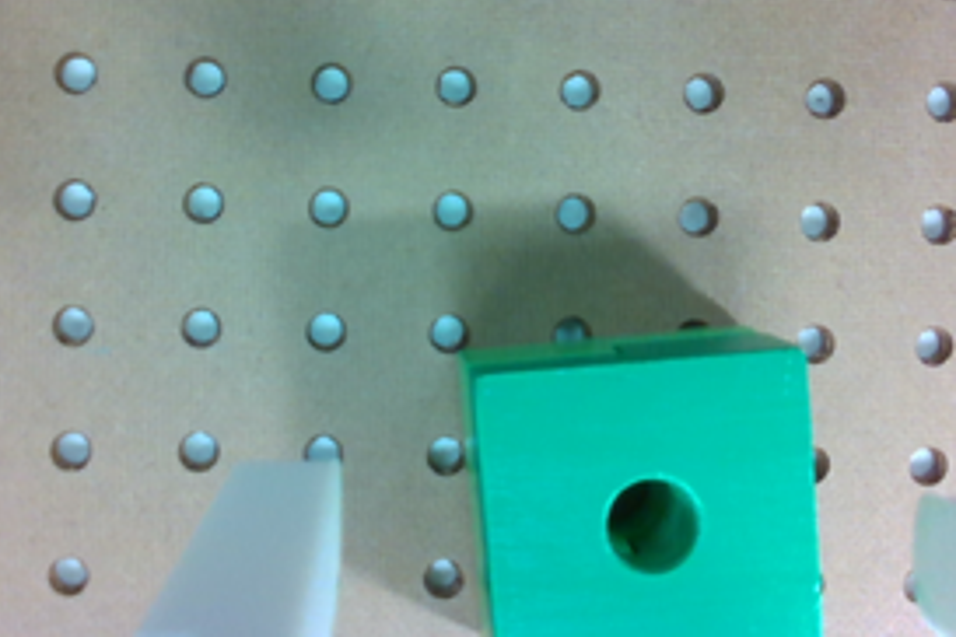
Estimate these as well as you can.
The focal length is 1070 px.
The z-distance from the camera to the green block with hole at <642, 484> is 8.7 in.
